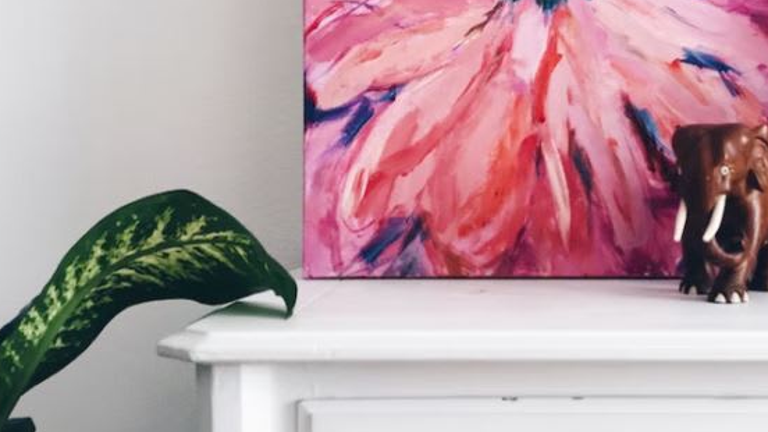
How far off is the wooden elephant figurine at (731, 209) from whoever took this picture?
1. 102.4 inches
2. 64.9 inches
2
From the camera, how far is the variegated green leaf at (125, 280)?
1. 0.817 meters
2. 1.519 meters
2
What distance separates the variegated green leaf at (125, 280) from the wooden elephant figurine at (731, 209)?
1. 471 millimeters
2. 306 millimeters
1
